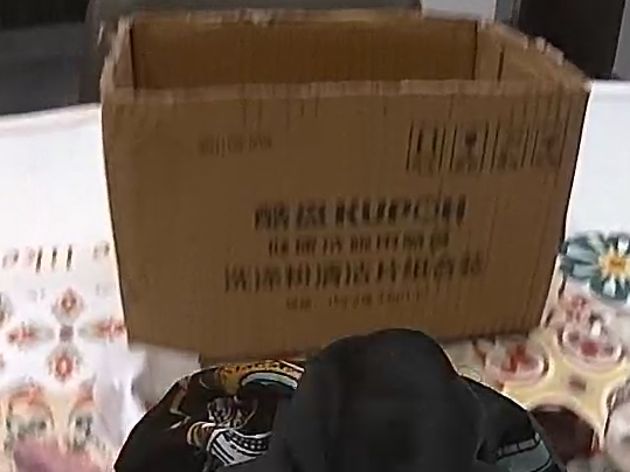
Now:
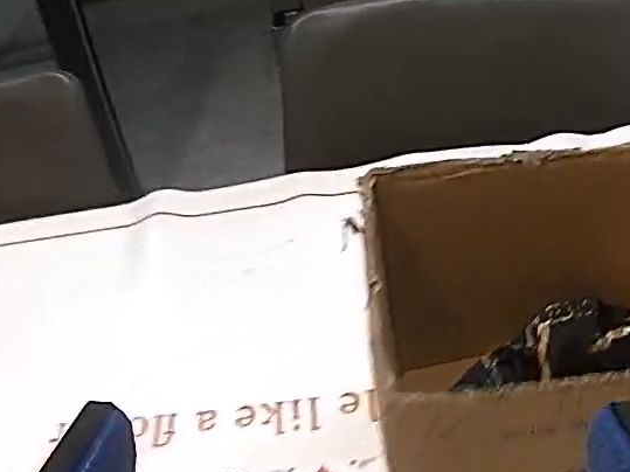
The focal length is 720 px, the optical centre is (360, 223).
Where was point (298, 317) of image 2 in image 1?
[69, 196]
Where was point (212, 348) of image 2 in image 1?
out of view
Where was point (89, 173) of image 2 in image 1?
out of view
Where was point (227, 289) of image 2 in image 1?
[11, 179]
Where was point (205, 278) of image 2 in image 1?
out of view
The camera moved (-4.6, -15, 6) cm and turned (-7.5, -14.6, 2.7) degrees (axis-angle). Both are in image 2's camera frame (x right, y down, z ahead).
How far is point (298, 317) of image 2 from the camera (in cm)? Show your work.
In image 1: (69, 196)
Lens distortion: too large to triangulate
Depth ≈ 49.8 cm
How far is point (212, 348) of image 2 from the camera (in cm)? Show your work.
In image 1: out of view, so can't triangulate
Depth ≈ 48.4 cm
